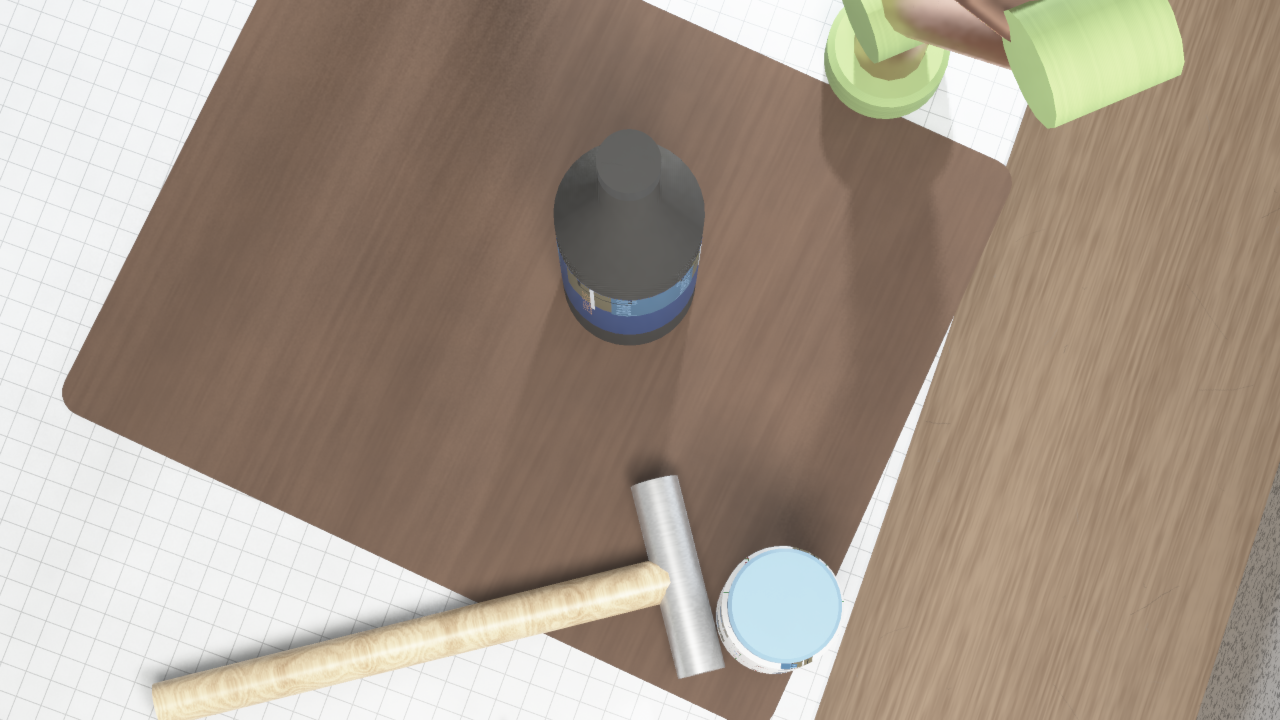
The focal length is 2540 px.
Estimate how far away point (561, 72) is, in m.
1.48
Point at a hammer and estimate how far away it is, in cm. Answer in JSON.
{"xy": [486, 624], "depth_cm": 140.2}
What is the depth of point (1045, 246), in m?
2.07
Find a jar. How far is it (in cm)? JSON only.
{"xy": [780, 610], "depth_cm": 131.2}
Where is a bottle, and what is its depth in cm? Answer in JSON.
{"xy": [629, 238], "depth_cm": 123.0}
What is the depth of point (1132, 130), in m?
2.09
